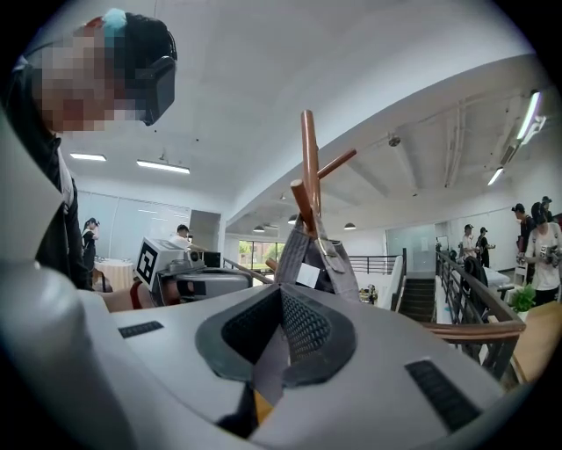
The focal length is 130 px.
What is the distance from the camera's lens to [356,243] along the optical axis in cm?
617.4

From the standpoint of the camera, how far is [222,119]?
2170mm

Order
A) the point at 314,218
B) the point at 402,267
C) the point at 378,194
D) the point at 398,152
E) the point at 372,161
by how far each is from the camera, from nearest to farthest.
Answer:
the point at 314,218 < the point at 398,152 < the point at 372,161 < the point at 402,267 < the point at 378,194

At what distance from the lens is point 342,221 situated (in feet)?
22.079

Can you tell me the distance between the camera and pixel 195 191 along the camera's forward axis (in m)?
3.610

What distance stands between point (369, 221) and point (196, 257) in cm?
701.6

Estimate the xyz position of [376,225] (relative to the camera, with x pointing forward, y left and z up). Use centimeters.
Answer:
(548.1, -442.8, -14.2)

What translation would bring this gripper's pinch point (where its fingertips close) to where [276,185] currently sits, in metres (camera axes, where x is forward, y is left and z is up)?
(1.585, 0.069, 0.541)

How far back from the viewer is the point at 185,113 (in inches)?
72.99

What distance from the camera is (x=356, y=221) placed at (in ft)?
20.235

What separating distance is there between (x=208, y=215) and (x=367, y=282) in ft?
24.188

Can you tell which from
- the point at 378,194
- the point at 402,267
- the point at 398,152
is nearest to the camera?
the point at 398,152

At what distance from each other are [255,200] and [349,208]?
5.798m

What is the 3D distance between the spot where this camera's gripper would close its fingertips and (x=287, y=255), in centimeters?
9.7

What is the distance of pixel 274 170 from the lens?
167.8 cm

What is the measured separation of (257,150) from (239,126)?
28.27 inches

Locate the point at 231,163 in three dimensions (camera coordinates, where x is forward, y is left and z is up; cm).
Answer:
(360.0, 149.3, 172.8)

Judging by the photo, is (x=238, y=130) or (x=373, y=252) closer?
(x=238, y=130)

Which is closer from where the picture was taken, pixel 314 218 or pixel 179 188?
pixel 314 218

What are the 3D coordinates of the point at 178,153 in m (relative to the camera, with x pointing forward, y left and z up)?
(2.881, 2.854, 1.910)

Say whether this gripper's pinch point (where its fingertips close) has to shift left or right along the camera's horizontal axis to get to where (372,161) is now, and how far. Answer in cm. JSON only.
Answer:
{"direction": "right", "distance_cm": 250.3}

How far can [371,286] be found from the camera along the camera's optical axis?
17.255ft

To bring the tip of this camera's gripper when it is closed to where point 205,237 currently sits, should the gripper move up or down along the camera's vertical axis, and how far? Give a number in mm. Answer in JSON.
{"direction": "down", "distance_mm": 452}

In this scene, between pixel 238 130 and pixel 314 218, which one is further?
pixel 238 130

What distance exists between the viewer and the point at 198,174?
3.781 metres

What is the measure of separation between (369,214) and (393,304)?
13.359ft

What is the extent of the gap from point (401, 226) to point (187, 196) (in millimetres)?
8205
